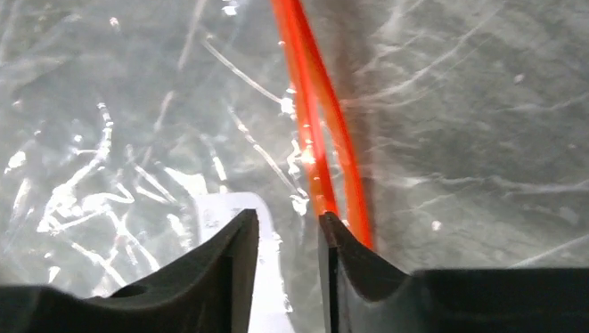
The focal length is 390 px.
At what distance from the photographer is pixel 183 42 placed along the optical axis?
0.213 metres

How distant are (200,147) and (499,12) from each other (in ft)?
0.546

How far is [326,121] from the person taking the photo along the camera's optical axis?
0.189 metres

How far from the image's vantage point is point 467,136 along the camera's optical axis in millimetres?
168

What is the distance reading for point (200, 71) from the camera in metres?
0.215

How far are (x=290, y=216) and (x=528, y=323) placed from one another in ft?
0.626

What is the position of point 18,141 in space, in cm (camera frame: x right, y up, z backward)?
(-21.7, 2.0, -30.5)

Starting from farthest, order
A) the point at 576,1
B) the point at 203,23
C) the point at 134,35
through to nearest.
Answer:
the point at 134,35 → the point at 203,23 → the point at 576,1

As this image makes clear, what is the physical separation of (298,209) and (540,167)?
118 millimetres

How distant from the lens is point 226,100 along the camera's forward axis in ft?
0.699

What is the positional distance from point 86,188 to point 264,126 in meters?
0.163

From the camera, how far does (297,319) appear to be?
0.794 ft

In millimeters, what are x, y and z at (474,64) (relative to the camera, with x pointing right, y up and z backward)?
(74, 42, -158)

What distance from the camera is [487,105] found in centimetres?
16.0

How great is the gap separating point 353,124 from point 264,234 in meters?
0.089

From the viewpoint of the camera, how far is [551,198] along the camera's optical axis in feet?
0.528

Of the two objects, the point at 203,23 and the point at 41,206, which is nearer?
the point at 203,23

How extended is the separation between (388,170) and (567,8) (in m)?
0.094

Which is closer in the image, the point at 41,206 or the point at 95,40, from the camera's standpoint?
the point at 95,40

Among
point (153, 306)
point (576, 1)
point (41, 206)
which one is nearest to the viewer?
point (153, 306)

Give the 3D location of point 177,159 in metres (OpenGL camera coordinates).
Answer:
(-0.072, 0.004, -0.241)

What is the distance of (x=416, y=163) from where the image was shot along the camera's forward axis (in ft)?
0.592

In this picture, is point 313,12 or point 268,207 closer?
point 313,12
